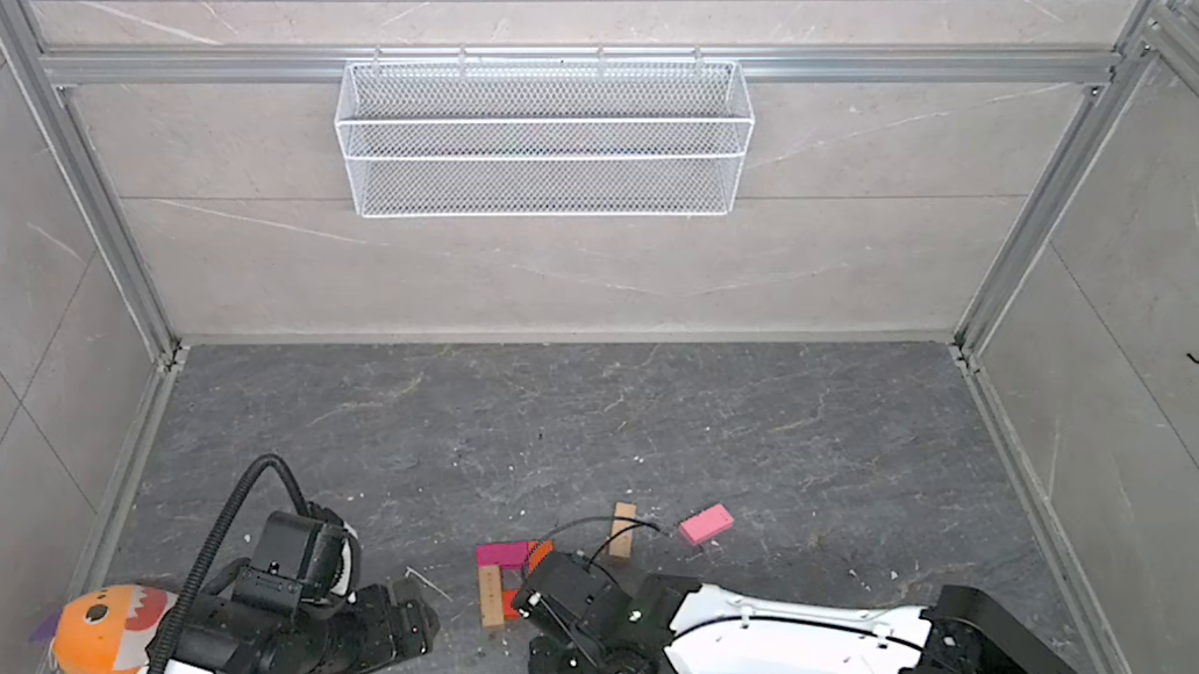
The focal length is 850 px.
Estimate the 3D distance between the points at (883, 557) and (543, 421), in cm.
45.3
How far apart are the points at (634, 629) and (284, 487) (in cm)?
30.6
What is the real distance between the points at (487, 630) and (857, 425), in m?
0.572
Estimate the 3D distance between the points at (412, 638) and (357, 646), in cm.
4.6
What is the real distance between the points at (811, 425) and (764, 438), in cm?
7.0
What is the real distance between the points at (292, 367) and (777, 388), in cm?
68.4
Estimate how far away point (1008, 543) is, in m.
1.025
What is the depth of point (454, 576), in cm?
99.2
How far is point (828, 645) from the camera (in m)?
0.530
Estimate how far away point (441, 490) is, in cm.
106.7
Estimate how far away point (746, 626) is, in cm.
57.6
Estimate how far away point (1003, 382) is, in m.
1.242
